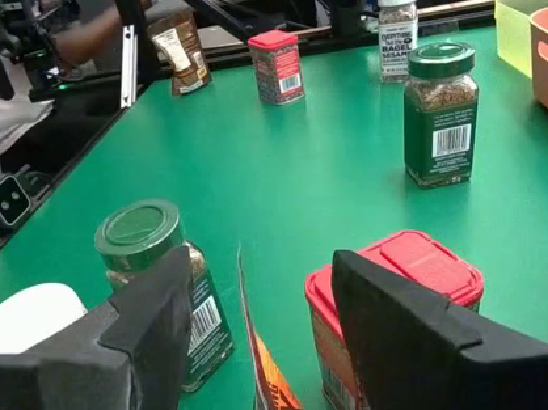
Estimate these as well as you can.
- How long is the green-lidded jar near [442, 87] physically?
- 112 mm
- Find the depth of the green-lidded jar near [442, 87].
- 305 mm
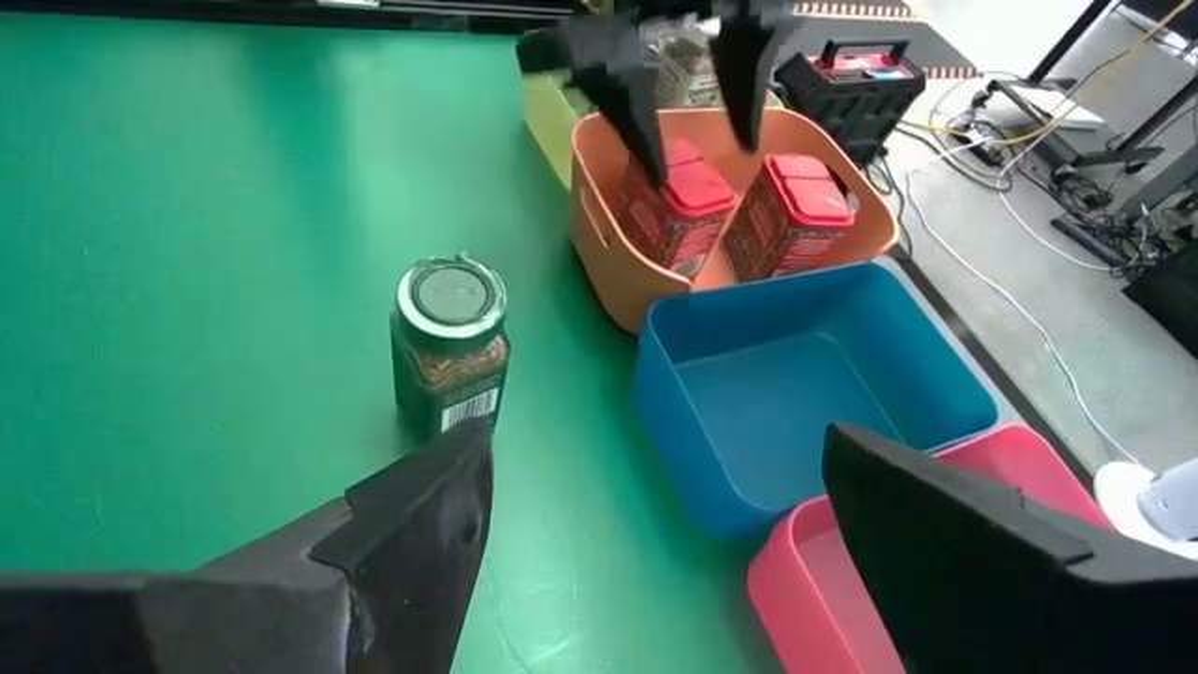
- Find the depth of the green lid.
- 247 mm
